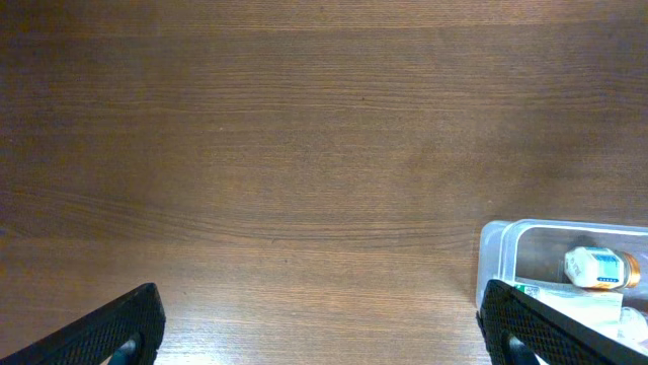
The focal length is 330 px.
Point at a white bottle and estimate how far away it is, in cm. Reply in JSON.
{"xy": [599, 268], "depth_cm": 33.9}
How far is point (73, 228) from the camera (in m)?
0.45
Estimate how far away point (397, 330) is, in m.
0.40
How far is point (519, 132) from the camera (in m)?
0.39
